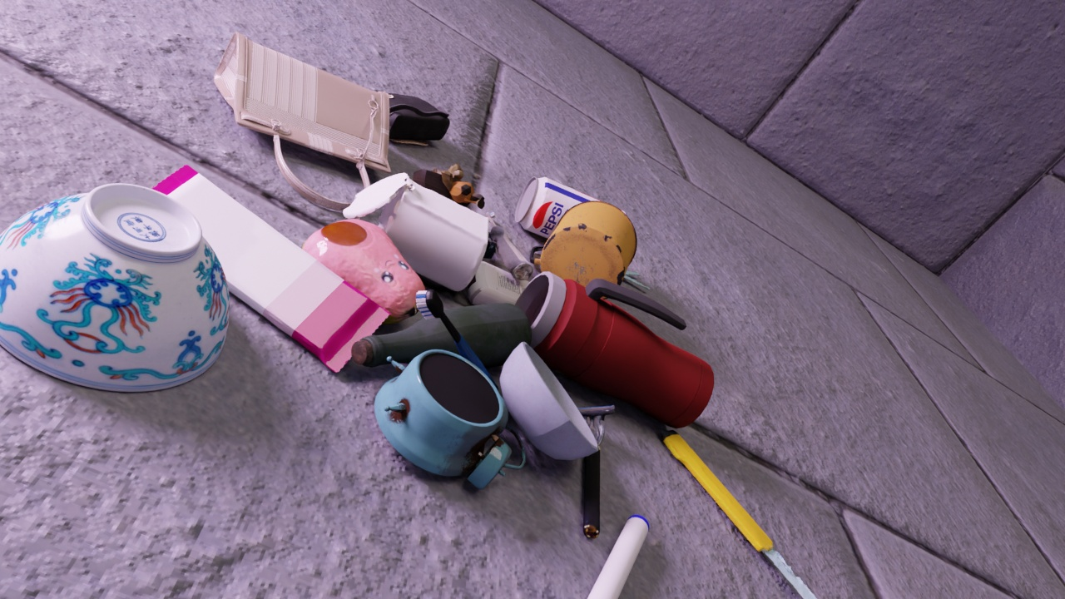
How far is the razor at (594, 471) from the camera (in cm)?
63.3
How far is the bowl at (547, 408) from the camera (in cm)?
61.8
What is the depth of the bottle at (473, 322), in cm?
61.7
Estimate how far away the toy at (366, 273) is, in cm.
63.5
